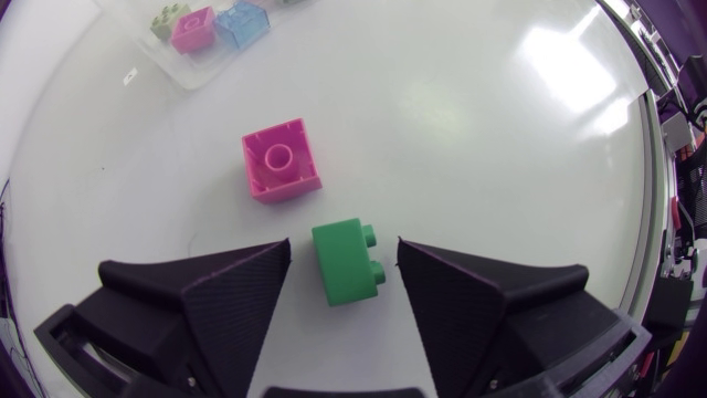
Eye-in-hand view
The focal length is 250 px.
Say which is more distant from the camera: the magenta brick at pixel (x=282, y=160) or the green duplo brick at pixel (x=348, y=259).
magenta brick
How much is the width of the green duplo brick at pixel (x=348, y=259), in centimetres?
2.0
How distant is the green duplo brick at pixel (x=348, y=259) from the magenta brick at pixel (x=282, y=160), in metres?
0.057
